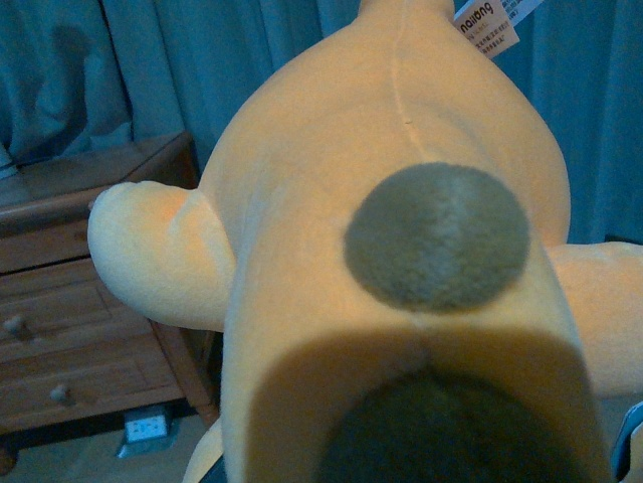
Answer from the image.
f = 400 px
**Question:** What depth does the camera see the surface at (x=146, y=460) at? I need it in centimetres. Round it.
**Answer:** ~70 centimetres

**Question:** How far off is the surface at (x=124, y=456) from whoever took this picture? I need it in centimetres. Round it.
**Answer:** ~72 centimetres

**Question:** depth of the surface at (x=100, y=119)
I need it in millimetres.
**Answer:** ~804 millimetres

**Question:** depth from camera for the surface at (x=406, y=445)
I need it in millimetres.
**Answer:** ~78 millimetres

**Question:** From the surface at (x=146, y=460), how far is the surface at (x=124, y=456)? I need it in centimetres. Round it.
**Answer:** ~5 centimetres

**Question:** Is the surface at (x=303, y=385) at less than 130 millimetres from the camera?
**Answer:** Yes

